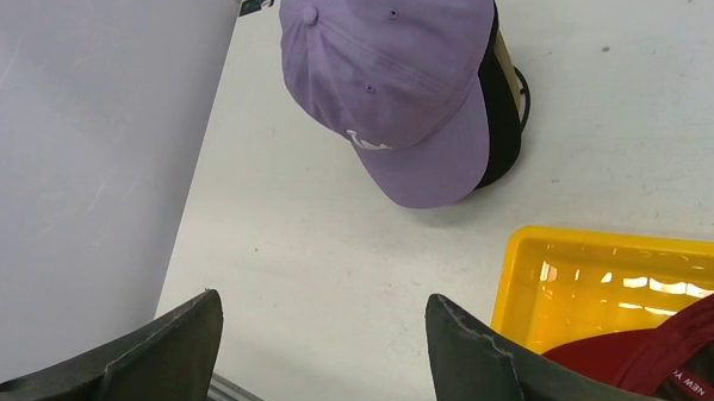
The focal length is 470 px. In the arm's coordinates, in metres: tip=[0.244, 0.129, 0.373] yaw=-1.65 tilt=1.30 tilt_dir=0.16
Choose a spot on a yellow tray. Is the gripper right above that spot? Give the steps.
Yellow tray: at (573, 284)
Going straight down, the gripper lands at: (592, 370)
Offset right in the picture ≈ -0.005 m
Offset up in the picture ≈ 0.079 m
Picture right, in the arm's axes = (cos(yaw), sin(yaw)) = (cos(-1.65), sin(-1.65)) = (-0.079, -0.997)
Picture up, in the arm's axes = (-sin(yaw), cos(yaw)) = (0.997, -0.079)
Move = offset right · picture right + offset up · picture up = -0.005 · (-0.079, -0.997) + 0.079 · (0.997, -0.079) = (0.079, -0.001) m
Target = tip + move = (0.244, 0.129) + (0.079, -0.001) = (0.323, 0.128) m
Length of the move = √(0.079² + (-0.001)²) = 0.079 m
Lined up (within 0.02 m)? 0.079 ≥ 0.02, so no
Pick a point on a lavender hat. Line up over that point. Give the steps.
Lavender hat: at (385, 36)
Going straight down, the gripper lands at: (592, 370)
Offset right in the picture ≈ -0.059 m
Offset up in the picture ≈ 0.235 m
Picture right, in the arm's axes = (cos(yaw), sin(yaw)) = (cos(-1.65), sin(-1.65)) = (-0.079, -0.997)
Picture up, in the arm's axes = (-sin(yaw), cos(yaw)) = (0.997, -0.079)
Move = offset right · picture right + offset up · picture up = -0.059 · (-0.079, -0.997) + 0.235 · (0.997, -0.079) = (0.239, 0.040) m
Target = tip + move = (0.244, 0.129) + (0.239, 0.040) = (0.483, 0.169) m
Length of the move = √(0.239² + 0.040²) = 0.242 m
Lined up before the move (within 0.02 m)? 0.242 ≥ 0.02, so no
